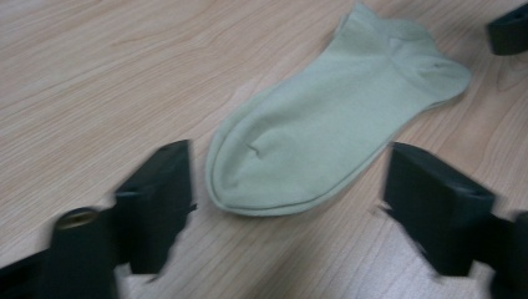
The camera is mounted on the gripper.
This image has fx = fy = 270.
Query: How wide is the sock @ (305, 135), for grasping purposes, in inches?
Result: 2.8 inches.
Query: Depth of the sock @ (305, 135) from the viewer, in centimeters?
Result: 16.4 centimeters.
